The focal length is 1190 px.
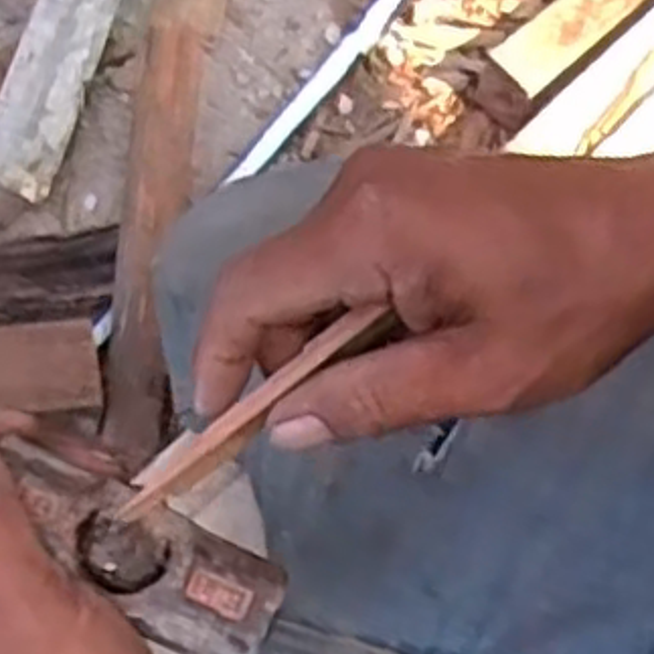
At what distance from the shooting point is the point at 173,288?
23.66 inches

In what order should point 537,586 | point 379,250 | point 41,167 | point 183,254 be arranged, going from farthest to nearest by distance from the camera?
point 41,167, point 183,254, point 537,586, point 379,250

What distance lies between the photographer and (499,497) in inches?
18.32

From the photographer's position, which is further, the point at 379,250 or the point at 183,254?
the point at 183,254

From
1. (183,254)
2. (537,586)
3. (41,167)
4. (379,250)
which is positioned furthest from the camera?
(41,167)

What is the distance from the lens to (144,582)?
34.0cm

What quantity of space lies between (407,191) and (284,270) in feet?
0.120

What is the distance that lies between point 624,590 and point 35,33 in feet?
1.852

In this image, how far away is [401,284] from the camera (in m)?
0.301

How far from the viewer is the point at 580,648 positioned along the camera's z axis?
436 millimetres

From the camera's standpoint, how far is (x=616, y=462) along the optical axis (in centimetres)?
45.9

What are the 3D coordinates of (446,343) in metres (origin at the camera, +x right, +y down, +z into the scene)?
(0.031, 0.004, 0.310)

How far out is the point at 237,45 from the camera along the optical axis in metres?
0.886

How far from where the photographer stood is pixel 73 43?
0.824m

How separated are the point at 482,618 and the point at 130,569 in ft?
0.558

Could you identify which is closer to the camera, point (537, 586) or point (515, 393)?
point (515, 393)

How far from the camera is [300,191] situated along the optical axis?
0.619m

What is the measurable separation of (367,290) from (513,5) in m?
0.633

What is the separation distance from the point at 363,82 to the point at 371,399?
0.588 meters

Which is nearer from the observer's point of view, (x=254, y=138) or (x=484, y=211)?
(x=484, y=211)

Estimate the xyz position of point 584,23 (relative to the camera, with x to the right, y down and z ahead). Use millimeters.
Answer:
(170, -201, 824)

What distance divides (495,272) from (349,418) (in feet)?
0.185

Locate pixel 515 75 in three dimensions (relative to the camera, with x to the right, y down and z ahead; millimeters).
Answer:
(125, -167, 820)
